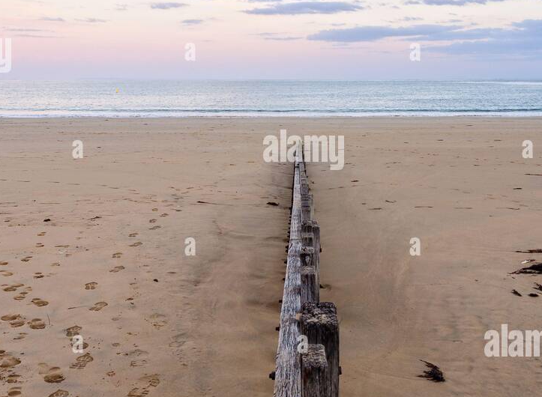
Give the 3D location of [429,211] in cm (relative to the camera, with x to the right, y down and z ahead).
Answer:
(268, 22, 949)

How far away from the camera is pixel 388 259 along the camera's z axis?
7225 millimetres

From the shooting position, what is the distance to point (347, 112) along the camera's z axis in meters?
40.4

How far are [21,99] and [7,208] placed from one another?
58.7 metres

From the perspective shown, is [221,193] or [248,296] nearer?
[248,296]

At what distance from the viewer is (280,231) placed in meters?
8.65

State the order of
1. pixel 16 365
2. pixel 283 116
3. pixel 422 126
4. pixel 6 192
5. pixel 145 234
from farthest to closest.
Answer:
pixel 283 116 > pixel 422 126 > pixel 6 192 > pixel 145 234 > pixel 16 365

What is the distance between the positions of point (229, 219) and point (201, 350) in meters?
4.24

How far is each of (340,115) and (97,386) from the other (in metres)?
34.1

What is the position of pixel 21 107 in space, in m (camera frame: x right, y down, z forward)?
(-20.95, -7.70, 49.08)

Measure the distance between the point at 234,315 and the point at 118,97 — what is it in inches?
2873

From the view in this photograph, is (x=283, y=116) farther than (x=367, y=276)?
Yes

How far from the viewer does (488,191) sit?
1093 centimetres

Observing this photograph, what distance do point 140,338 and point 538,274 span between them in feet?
14.2

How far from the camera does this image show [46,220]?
28.8 ft

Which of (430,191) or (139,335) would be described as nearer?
(139,335)

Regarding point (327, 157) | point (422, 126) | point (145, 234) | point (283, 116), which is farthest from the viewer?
point (283, 116)

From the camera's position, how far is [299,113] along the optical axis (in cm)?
4007

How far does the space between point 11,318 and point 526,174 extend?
36.4 ft

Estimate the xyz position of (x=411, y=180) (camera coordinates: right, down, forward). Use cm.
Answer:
(312, -39, 1239)

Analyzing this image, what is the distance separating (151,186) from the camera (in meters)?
11.6

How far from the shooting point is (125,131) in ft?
81.7

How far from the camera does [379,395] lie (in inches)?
166
